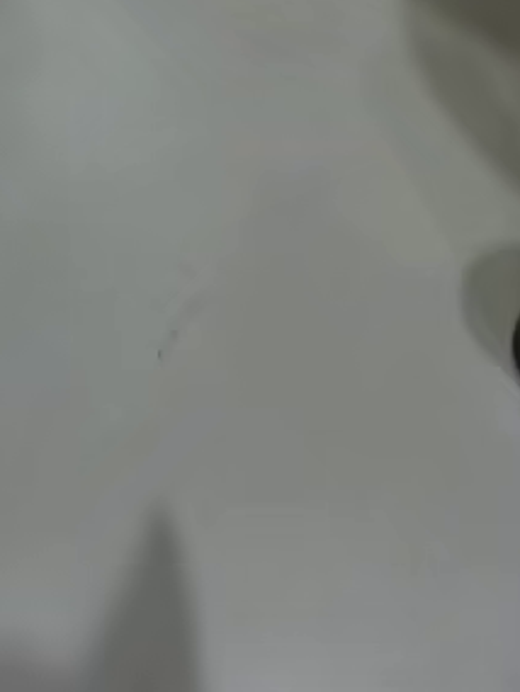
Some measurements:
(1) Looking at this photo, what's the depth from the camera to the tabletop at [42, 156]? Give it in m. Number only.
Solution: 0.354
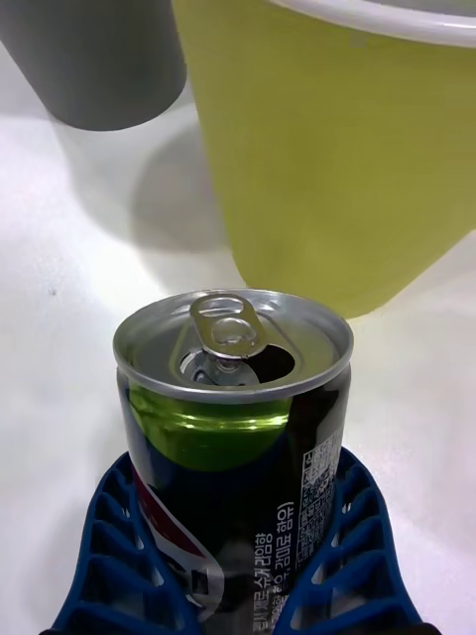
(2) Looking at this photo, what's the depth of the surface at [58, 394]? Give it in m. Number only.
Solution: 0.277
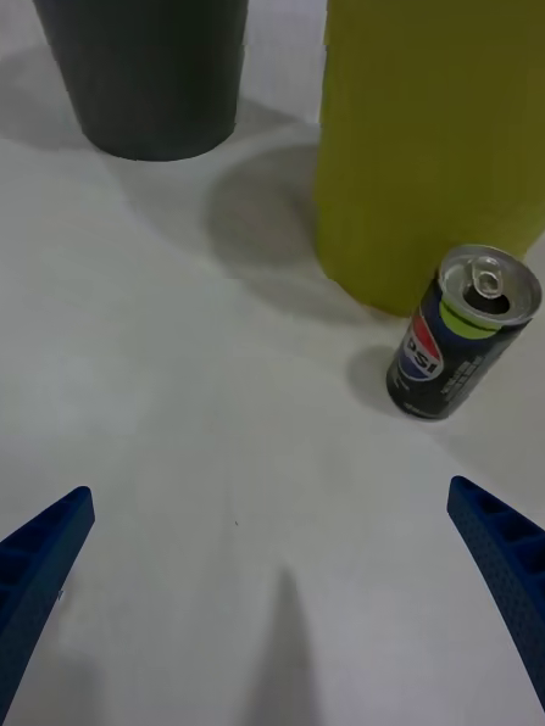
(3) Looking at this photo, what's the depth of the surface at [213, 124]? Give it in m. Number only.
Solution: 0.439
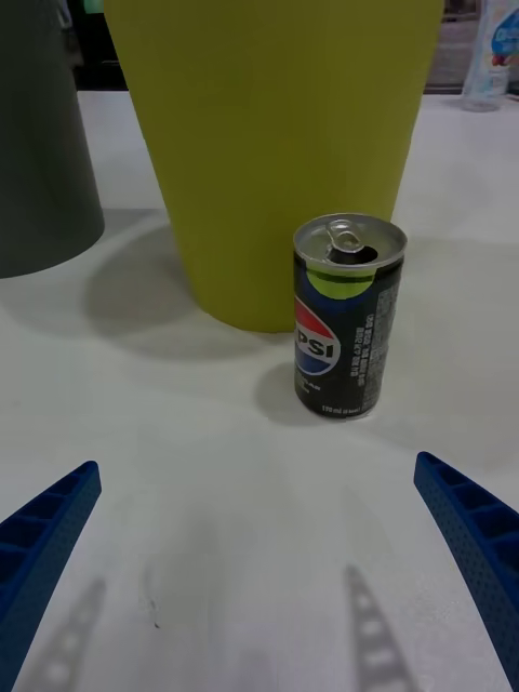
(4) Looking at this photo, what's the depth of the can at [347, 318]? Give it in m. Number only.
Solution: 0.195
